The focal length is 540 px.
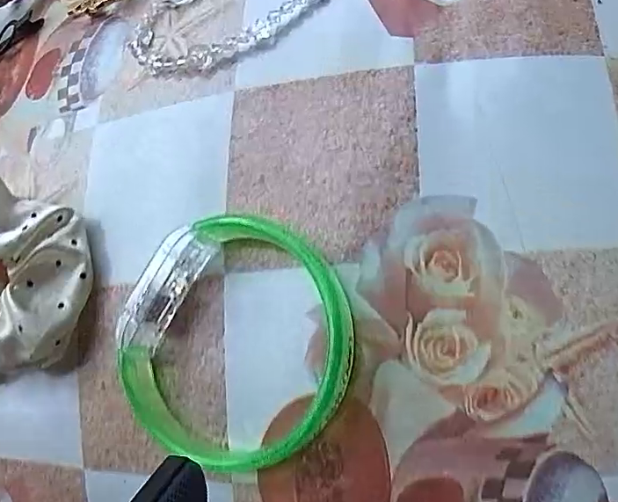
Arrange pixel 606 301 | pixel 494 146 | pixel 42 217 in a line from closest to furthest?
pixel 606 301 → pixel 494 146 → pixel 42 217

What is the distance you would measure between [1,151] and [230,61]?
0.126 meters

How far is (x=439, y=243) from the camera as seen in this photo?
157mm

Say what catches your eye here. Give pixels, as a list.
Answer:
- green bangle (238, 343)

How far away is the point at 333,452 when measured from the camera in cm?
15.4

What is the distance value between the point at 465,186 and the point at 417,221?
18 millimetres

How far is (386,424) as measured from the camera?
0.151 meters

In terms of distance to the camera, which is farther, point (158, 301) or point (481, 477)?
point (158, 301)

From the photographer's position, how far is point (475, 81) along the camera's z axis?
165 mm

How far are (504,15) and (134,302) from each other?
0.517 ft

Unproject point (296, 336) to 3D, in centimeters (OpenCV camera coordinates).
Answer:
(-0.4, 2.6, 16.5)

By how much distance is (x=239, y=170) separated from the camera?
7.23 inches

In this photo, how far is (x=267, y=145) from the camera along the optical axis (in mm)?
182

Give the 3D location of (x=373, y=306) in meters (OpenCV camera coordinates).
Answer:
(0.019, 0.016, 0.159)

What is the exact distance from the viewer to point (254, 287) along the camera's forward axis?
17.2 centimetres

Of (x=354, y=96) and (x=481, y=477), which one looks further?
(x=354, y=96)

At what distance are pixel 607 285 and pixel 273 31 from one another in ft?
0.483

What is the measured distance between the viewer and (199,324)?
17.6cm
